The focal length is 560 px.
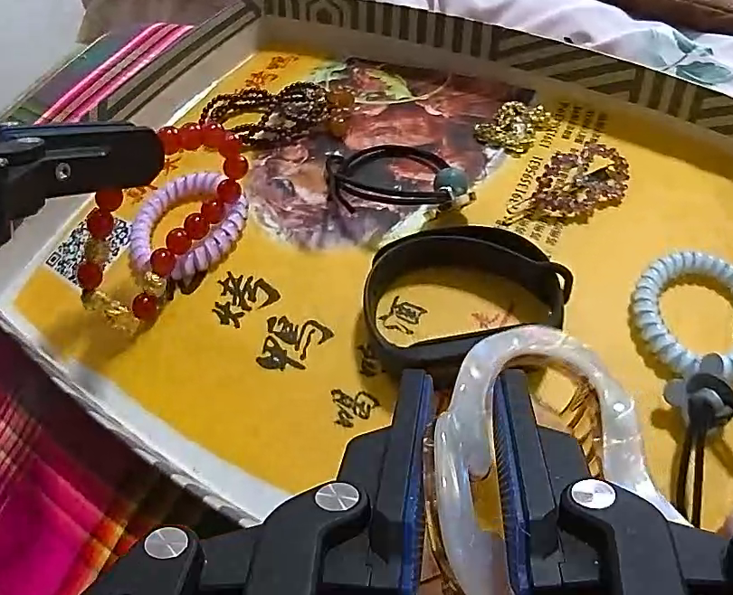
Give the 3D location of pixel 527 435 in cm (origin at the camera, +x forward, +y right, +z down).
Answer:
(9.5, 2.8, 2.5)

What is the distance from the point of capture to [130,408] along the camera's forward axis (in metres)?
0.18

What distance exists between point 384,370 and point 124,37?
12.94 inches

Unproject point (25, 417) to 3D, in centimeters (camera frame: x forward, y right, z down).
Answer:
(18.3, -13.3, 4.8)

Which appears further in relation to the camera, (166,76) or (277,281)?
(166,76)

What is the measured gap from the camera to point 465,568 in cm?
9.3

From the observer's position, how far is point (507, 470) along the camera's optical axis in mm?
88

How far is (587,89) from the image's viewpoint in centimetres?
23.6

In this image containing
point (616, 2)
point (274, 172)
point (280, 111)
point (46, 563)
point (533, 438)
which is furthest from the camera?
point (616, 2)

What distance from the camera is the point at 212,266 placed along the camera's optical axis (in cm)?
20.9

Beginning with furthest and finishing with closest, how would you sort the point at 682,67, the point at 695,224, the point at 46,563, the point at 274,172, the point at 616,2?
1. the point at 616,2
2. the point at 682,67
3. the point at 274,172
4. the point at 695,224
5. the point at 46,563

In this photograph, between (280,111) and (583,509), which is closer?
(583,509)

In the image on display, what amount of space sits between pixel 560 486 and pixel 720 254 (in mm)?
159

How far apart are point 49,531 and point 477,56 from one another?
0.911 feet

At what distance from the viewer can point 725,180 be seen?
211 millimetres

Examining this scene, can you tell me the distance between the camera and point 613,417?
0.411 ft

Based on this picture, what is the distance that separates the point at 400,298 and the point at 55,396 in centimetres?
13.7

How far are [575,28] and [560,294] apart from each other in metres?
0.34

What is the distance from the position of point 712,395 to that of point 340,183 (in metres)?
0.16

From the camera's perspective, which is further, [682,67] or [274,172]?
[682,67]

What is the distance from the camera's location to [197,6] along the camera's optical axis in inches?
21.67

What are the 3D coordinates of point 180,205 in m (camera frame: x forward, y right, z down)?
(0.230, -0.081, -0.038)

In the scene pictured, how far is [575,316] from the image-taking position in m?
0.18
